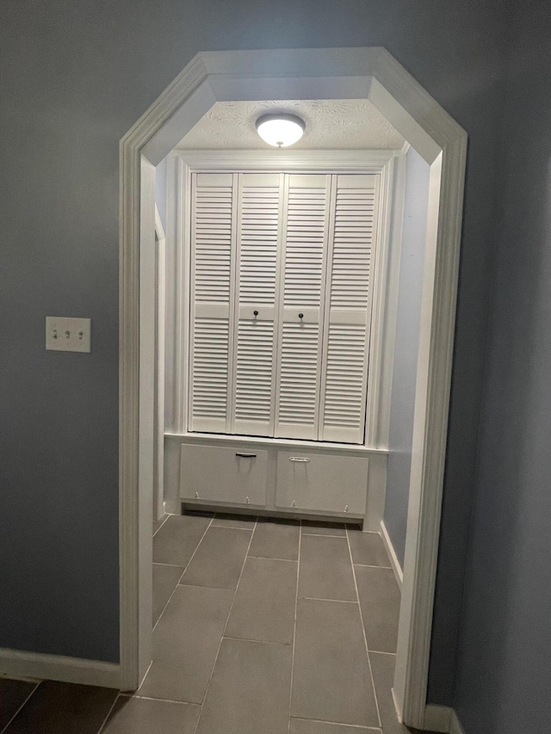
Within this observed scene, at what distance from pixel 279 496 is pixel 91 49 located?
2.54 m

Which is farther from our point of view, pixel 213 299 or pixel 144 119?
pixel 213 299

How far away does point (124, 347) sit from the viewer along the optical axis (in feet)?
4.72

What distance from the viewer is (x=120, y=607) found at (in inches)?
60.3

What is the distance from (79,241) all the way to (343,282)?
5.87 ft

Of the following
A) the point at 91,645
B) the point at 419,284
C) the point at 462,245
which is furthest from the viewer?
the point at 419,284

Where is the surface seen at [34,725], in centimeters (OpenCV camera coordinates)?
(-80, 119, 141)

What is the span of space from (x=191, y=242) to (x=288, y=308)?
2.65 feet

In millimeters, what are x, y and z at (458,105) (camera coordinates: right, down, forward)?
(542, -775, 1255)

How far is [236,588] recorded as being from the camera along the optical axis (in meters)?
2.20

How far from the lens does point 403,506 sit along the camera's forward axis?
91.2 inches

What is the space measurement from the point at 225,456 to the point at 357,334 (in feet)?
4.04

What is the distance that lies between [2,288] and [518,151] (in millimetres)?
1680

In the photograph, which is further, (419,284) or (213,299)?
(213,299)

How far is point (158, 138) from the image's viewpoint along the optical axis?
1.37m

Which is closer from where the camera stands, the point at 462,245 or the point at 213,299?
the point at 462,245

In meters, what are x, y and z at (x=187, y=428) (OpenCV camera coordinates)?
(-0.63, 0.44, 3.02)

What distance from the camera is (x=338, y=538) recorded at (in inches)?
109

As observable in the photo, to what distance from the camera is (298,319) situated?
2.86 meters

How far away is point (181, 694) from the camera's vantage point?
1.54 metres

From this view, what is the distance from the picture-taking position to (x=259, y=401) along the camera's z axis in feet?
9.75

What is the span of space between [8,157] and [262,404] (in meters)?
1.98

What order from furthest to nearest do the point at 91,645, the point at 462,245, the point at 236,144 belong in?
the point at 236,144 > the point at 91,645 > the point at 462,245
